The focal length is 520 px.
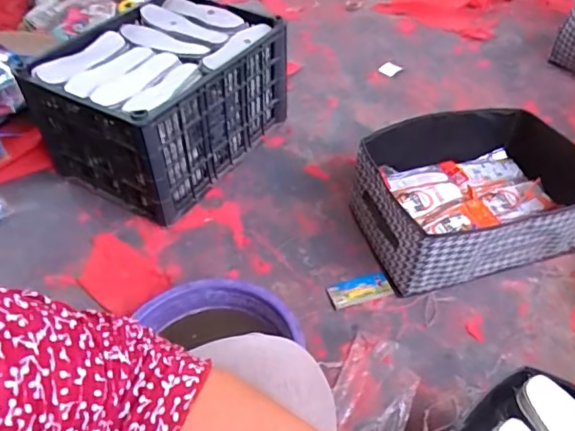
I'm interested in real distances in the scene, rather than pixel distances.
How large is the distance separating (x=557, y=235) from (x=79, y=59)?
1.069m

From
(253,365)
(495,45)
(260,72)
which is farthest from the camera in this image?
(495,45)

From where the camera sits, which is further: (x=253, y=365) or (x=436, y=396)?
(x=436, y=396)

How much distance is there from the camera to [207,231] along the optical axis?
112.2cm

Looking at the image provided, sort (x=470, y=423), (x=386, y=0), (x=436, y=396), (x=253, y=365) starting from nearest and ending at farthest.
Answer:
(x=253, y=365) < (x=470, y=423) < (x=436, y=396) < (x=386, y=0)

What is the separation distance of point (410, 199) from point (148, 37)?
739 millimetres

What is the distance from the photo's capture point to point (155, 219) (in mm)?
1199

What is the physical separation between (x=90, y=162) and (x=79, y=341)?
980 mm

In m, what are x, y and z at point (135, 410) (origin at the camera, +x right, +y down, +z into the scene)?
(-0.087, 0.113, 0.305)

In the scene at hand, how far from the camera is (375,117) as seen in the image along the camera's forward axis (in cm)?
147.2

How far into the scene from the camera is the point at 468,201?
1065 millimetres

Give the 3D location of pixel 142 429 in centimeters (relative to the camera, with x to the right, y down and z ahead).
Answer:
(-8.2, 12.2, 30.1)

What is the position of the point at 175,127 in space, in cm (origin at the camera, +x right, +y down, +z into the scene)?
(-22.4, -17.6, 105.4)

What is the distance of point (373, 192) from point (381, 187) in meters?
0.033

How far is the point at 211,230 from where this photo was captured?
1.124m

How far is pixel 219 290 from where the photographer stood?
2.968 feet

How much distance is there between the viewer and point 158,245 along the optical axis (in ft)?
3.713

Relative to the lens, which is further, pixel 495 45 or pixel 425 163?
pixel 495 45

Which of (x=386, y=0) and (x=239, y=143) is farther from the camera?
(x=386, y=0)

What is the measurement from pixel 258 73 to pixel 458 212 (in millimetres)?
558

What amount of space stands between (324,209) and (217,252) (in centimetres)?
26.5

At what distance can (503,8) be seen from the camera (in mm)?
1977

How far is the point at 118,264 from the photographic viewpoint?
1118 millimetres
